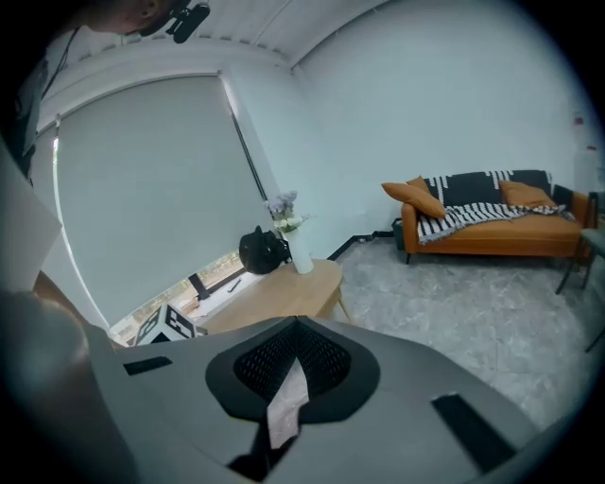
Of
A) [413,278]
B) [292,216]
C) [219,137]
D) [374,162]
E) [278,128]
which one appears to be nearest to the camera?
[292,216]

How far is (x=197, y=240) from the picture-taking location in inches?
39.13

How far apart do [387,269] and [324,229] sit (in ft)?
2.532

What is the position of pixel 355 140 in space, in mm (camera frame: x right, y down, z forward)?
(679, -1233, 1401)

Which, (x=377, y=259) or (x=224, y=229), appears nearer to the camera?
(x=224, y=229)

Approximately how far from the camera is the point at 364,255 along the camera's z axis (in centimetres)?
156.4

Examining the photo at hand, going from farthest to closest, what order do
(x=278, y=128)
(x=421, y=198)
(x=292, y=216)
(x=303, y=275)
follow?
(x=278, y=128)
(x=421, y=198)
(x=303, y=275)
(x=292, y=216)

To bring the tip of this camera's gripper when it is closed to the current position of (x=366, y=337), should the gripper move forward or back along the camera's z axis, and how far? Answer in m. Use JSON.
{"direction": "back", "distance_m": 0.035}

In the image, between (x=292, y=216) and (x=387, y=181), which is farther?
(x=387, y=181)

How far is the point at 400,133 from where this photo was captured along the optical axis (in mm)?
1061

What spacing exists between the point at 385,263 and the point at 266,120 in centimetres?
179.2

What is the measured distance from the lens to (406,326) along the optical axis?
25.42 inches

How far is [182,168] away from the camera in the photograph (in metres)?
0.879

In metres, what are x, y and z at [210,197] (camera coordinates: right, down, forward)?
(-0.729, -0.396, 1.047)

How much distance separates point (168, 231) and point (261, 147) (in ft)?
3.327

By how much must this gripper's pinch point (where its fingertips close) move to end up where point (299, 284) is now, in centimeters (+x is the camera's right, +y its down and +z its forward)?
(1.1, 13.9, 57.9)

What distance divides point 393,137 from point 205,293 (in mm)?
2348

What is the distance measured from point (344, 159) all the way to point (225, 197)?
147.1 cm

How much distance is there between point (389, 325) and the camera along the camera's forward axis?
0.707m

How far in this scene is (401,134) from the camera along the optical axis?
3.478 ft

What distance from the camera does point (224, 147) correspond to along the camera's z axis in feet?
3.550

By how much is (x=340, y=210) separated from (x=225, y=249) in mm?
1429

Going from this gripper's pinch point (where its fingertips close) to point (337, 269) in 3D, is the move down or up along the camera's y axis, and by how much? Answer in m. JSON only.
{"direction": "down", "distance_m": 0.069}

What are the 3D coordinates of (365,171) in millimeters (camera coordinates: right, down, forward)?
(810, -887, 1528)

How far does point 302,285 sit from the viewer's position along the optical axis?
2.186 ft

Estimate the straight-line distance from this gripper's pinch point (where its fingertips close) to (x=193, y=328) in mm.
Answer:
161

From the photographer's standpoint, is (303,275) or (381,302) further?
(381,302)
